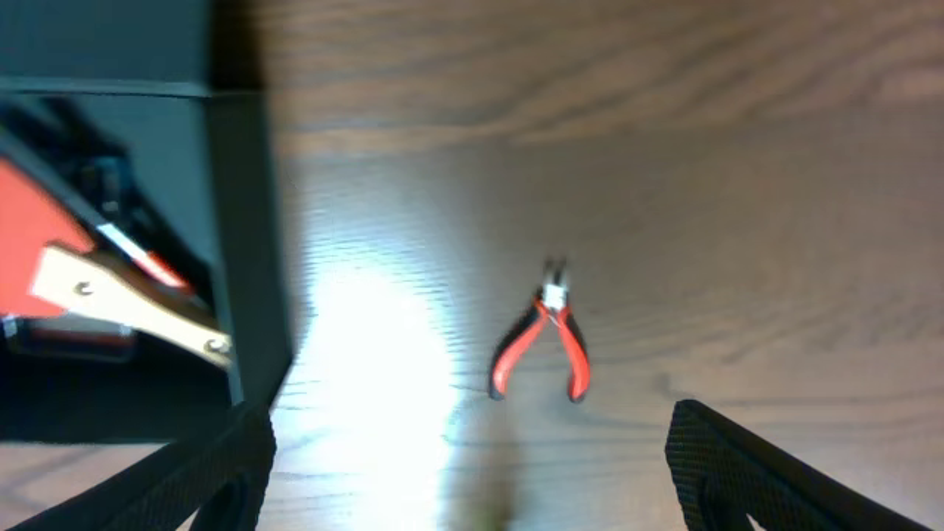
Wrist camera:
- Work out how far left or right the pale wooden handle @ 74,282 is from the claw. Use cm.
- 22.0 cm to the left
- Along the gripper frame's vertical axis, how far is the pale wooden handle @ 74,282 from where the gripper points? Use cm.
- 4.8 cm down
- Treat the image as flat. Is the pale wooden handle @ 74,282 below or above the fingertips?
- above
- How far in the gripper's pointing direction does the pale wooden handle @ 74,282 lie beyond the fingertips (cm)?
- 16.2 cm
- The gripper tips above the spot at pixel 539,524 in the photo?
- yes
